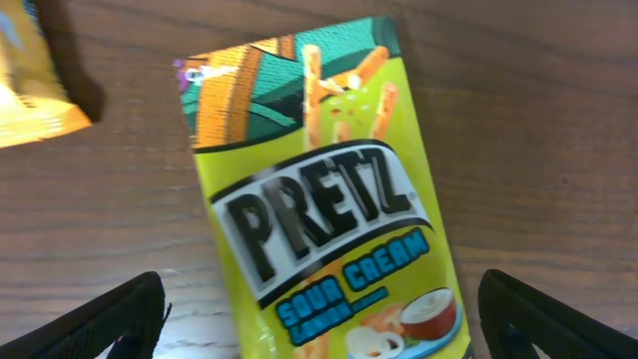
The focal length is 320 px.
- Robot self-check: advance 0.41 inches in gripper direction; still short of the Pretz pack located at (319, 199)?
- yes
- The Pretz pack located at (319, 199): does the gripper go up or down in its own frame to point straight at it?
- up
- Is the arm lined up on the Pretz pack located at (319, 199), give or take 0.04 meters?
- yes
